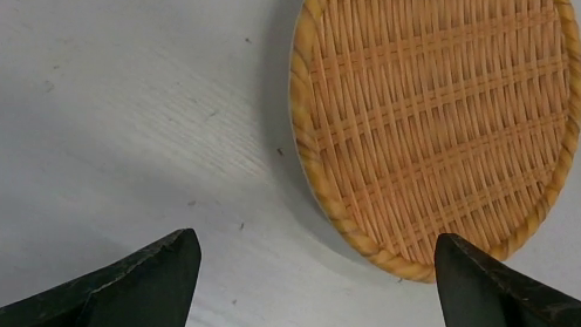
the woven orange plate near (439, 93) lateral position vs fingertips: Right by 0.06 m.
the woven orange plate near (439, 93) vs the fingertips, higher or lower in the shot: Higher.
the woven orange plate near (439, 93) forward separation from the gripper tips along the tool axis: 0.10 m.
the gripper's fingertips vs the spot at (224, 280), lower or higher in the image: Higher.
